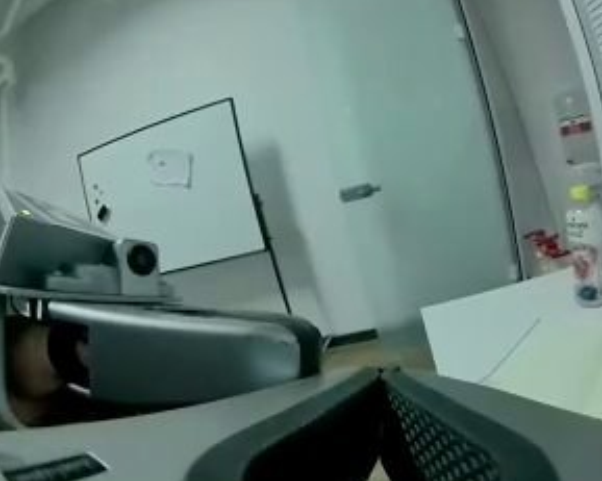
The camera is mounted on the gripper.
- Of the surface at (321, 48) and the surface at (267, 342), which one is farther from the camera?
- Looks like the surface at (321, 48).
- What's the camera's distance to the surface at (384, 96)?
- The camera is 1.54 m from the surface at (384, 96).
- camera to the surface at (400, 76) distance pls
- Roughly 1.49 m from the viewpoint.
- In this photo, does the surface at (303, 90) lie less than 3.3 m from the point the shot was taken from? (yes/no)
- Yes.
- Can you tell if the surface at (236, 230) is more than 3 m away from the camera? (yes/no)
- No.
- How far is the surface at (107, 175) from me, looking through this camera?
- Looks like 1.95 m.
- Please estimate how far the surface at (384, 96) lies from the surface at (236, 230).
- Around 1.11 m, point to point.
